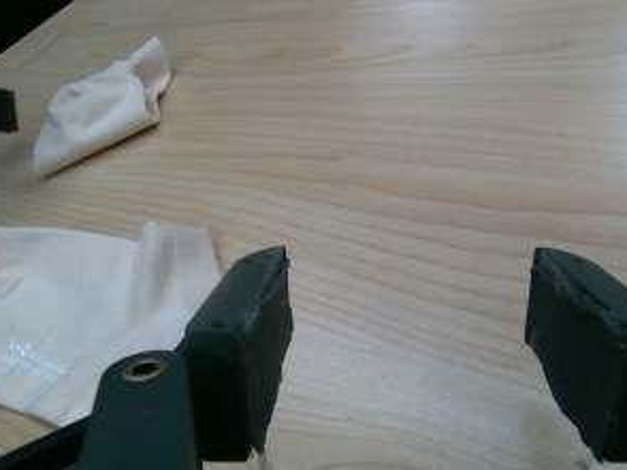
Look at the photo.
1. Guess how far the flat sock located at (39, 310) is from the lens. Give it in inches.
8.4 in
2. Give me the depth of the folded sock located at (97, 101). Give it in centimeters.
28.6 cm
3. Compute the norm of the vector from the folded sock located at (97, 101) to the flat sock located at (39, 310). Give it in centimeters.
14.3 cm
